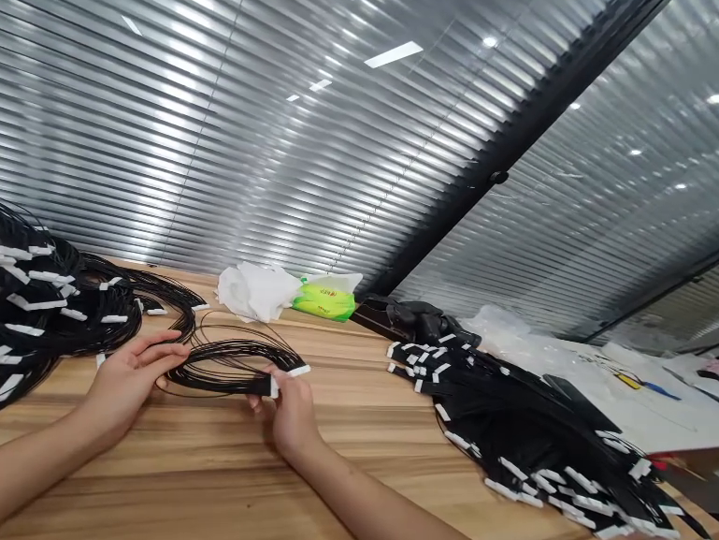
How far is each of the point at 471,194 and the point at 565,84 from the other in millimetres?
246

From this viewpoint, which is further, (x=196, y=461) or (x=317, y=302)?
(x=317, y=302)

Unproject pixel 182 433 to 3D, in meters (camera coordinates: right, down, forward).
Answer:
(-0.171, 0.217, 0.247)

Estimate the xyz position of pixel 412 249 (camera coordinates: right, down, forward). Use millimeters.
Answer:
(117, -64, 770)

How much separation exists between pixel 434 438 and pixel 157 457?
369 millimetres

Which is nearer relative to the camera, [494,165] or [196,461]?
[196,461]

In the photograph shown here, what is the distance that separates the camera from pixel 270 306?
49.1 centimetres

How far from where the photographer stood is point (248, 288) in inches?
19.34

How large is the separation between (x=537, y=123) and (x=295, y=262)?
5.636 meters

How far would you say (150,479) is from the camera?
0.199m

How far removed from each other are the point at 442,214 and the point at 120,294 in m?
0.660

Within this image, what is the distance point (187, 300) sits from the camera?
432 millimetres

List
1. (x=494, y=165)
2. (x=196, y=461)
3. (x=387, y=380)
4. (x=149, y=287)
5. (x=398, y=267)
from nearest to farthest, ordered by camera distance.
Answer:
(x=196, y=461) → (x=149, y=287) → (x=387, y=380) → (x=494, y=165) → (x=398, y=267)

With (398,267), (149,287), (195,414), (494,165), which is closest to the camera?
(195,414)

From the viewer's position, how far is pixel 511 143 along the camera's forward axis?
2.197 ft

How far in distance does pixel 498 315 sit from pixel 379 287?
0.396m

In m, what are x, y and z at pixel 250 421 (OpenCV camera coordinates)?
(-0.121, 0.229, 0.303)

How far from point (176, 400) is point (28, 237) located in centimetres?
26.8

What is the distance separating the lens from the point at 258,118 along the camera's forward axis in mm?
2360

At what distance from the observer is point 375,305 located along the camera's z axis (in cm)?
69.0

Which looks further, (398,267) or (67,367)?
(398,267)

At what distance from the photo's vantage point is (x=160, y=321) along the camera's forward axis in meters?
0.371

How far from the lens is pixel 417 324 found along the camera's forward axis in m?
0.747
